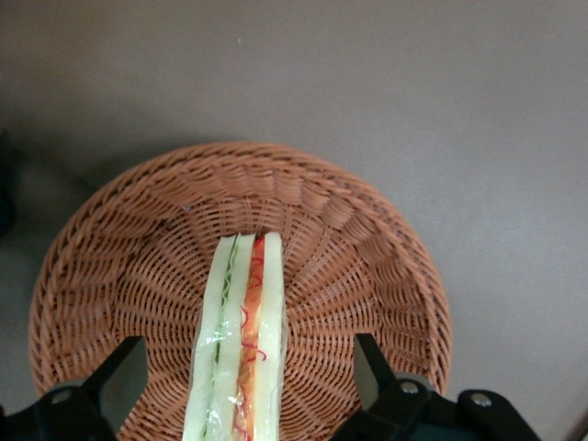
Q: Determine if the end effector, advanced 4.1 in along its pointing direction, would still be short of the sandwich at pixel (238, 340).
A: Nope.
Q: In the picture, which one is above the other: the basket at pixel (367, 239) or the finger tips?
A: The basket at pixel (367, 239).
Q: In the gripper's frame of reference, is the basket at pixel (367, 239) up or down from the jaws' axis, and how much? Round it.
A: 1 in up.
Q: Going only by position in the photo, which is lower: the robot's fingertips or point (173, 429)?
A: Point (173, 429).
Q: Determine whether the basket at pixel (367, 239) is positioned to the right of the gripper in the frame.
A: Yep.
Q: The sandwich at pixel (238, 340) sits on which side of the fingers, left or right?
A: Left.
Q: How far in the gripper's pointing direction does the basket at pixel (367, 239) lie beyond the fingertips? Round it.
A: Approximately 4 in.
